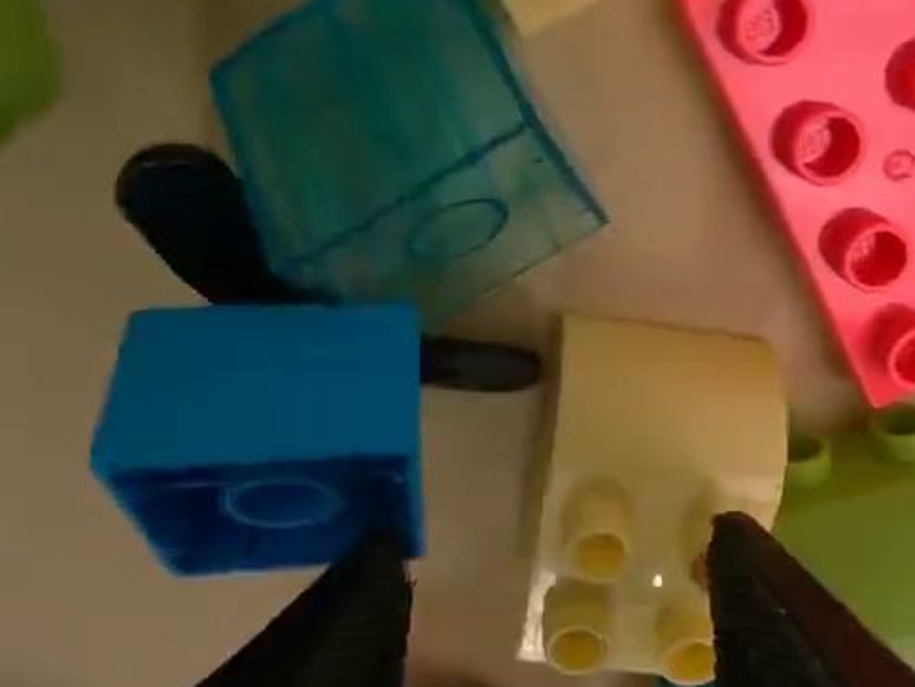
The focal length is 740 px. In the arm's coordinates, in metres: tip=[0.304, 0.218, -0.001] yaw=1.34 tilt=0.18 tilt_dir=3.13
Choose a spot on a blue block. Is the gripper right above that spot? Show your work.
Blue block: pixel (261, 430)
Where the gripper would land: (560, 559)
Error right in the image ≈ -0.032 m
Error up in the image ≈ 0.023 m
Image right, in the arm's axes = (cos(yaw), sin(yaw)) = (cos(1.34), sin(1.34)) = (0.229, 0.973)
Image up, in the arm's axes = (-sin(yaw), cos(yaw)) = (-0.973, 0.229)
Move = error right * image right + error up * image up = -0.032 * (0.229, 0.973) + 0.023 * (-0.973, 0.229) = (-0.030, -0.026) m
Target = tip + move = (0.304, 0.218) + (-0.030, -0.026) = (0.274, 0.192) m
Distance to move = sqrt((-0.030)^2 + (-0.026)^2) = 0.040 m
Lined up (within 0.02 m)? 0.040 >= 0.02, so no
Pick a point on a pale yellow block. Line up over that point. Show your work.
Pale yellow block: pixel (672, 419)
Where the gripper would land: (560, 559)
Error right in the image ≈ 0.014 m
Error up in the image ≈ 0.017 m
Image right, in the arm's axes = (cos(yaw), sin(yaw)) = (cos(1.34), sin(1.34)) = (0.229, 0.973)
Image up, in the arm's axes = (-sin(yaw), cos(yaw)) = (-0.973, 0.229)
Move = error right * image right + error up * image up = 0.014 * (0.229, 0.973) + 0.017 * (-0.973, 0.229) = (-0.013, 0.018) m
Target = tip + move = (0.304, 0.218) + (-0.013, 0.018) = (0.291, 0.236) m
Distance to move = sqrt((-0.013)^2 + 0.018^2) = 0.022 m
Lined up before moving (within 0.02 m)? 0.022 >= 0.02, so no
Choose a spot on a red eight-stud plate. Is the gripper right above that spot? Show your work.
Red eight-stud plate: pixel (893, 133)
Where the gripper would land: (560, 559)
Error right in the image ≈ 0.041 m
Error up in the image ≈ 0.053 m
Image right, in the arm's axes = (cos(yaw), sin(yaw)) = (cos(1.34), sin(1.34)) = (0.229, 0.973)
Image up, in the arm's axes = (-sin(yaw), cos(yaw)) = (-0.973, 0.229)
Move = error right * image right + error up * image up = 0.041 * (0.229, 0.973) + 0.053 * (-0.973, 0.229) = (-0.042, 0.052) m
Target = tip + move = (0.304, 0.218) + (-0.042, 0.052) = (0.262, 0.270) m
Distance to move = sqrt((-0.042)^2 + 0.052^2) = 0.067 m
Lined up (within 0.02 m)? 0.067 >= 0.02, so no
